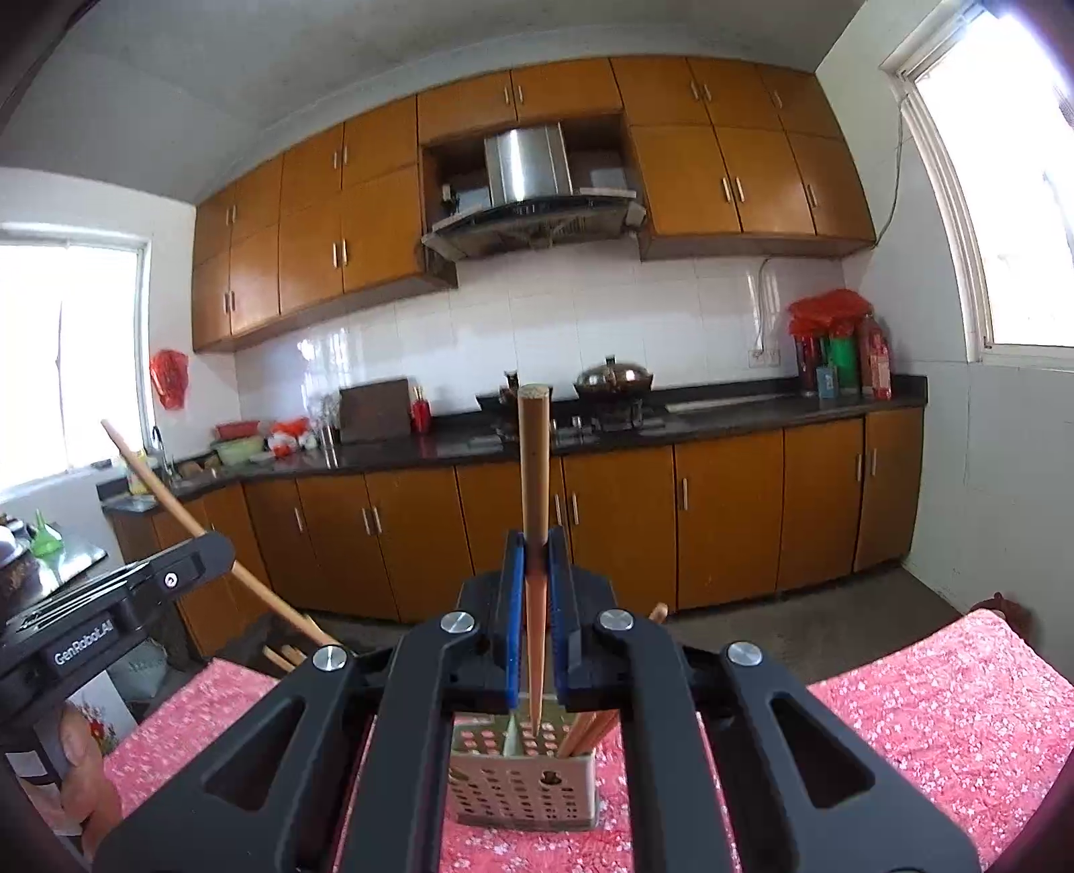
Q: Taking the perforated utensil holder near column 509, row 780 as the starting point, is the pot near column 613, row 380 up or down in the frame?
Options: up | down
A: up
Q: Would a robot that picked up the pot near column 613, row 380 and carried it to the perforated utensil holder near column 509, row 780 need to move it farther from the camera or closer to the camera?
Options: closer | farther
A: closer
